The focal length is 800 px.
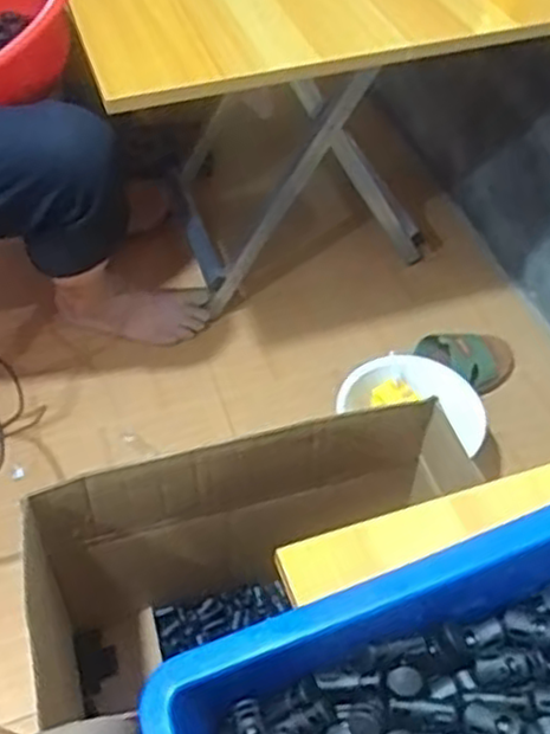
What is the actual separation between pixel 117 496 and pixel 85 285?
0.495 m

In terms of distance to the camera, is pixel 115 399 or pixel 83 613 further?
pixel 115 399

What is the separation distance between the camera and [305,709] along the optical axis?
33.6 cm

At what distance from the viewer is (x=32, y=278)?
1219mm

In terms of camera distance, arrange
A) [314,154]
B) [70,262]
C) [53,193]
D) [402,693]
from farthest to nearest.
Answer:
[314,154] → [70,262] → [53,193] → [402,693]

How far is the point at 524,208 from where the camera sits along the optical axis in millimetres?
1212

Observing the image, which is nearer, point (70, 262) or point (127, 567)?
point (127, 567)

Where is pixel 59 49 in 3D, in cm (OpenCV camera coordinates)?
(-23.8, -35.1, 85.6)

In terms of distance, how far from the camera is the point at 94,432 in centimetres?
110.8

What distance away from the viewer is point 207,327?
121.2cm

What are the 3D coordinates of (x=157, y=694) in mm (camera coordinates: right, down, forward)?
(-46, 128, 327)

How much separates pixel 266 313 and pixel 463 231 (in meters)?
0.400

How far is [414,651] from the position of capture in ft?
1.112

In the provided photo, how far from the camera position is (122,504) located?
0.721 metres

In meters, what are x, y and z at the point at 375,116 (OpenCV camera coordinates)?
(0.176, -0.439, 1.383)

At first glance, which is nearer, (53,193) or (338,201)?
(53,193)

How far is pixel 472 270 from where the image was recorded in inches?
51.83

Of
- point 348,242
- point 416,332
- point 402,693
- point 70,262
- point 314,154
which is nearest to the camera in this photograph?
point 402,693

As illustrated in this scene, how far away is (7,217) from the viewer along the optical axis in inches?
31.93

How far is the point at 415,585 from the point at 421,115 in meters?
1.150

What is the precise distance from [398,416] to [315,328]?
0.489 metres

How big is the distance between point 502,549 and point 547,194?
0.938 meters

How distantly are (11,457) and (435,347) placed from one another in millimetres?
596
